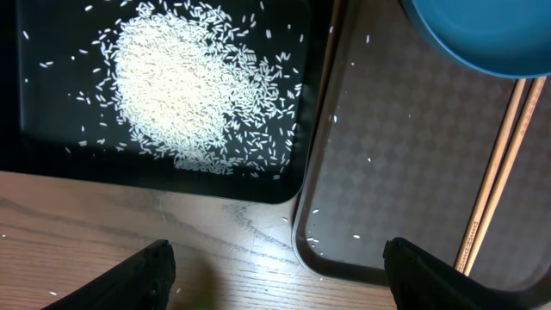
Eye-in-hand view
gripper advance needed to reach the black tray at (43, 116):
17 cm
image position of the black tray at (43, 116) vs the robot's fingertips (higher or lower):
higher
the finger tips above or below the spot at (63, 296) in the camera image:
above
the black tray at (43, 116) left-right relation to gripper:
left
